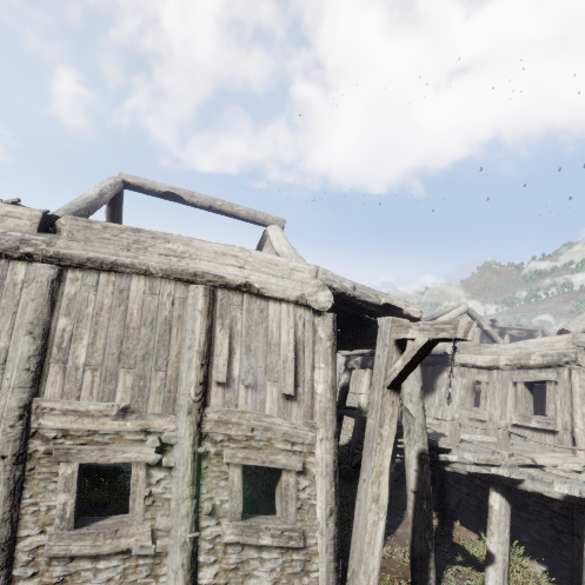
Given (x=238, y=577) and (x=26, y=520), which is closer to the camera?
(x=26, y=520)

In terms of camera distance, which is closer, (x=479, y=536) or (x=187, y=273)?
(x=187, y=273)

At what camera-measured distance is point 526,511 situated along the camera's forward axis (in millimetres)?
9435

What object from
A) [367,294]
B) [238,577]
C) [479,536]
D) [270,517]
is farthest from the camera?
[479,536]

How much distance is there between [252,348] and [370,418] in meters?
2.54

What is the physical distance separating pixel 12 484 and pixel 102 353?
6.80ft

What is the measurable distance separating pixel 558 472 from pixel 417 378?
377cm

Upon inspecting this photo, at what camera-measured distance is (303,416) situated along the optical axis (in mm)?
6611

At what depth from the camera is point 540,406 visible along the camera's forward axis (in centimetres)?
1996

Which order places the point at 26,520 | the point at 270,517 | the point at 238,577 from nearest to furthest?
the point at 26,520, the point at 238,577, the point at 270,517

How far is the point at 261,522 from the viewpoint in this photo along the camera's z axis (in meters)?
6.04

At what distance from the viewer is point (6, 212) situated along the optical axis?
583 cm

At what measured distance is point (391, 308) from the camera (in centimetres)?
768

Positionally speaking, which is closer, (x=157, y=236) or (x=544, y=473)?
(x=157, y=236)

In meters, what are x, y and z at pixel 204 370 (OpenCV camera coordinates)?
(-1.47, 1.32, 6.17)

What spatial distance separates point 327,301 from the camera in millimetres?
7122

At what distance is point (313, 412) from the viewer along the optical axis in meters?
6.69

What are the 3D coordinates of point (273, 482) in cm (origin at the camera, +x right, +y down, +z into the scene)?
(-43, 430, 815)

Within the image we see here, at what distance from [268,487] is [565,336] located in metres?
8.50

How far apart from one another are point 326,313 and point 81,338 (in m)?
4.14

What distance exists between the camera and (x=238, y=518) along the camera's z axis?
19.2 feet

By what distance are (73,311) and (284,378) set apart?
357cm

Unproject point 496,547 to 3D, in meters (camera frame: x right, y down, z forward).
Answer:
(4.27, 5.39, 7.55)
